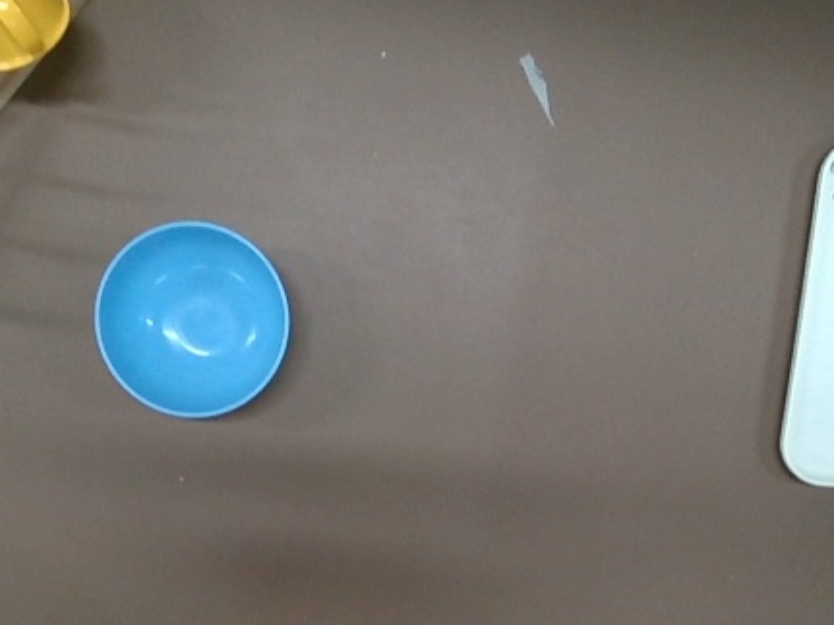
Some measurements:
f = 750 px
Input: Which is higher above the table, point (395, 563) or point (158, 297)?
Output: Point (158, 297)
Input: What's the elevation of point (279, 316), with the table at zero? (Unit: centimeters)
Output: 3.2 cm
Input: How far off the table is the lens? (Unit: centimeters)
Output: 57.3 cm
